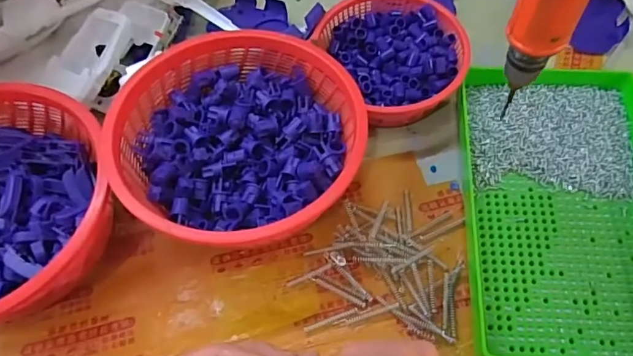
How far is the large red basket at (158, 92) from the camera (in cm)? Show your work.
Endpoints: (102, 138), (368, 138)
Real size: about 20.9 cm
Size in pixels = 368 - 102 = 266 px
Focal length: about 480 px
Distance from the camera = focal length * real size / size in pixels = 480 * 20.9 / 266 = 37.7 cm
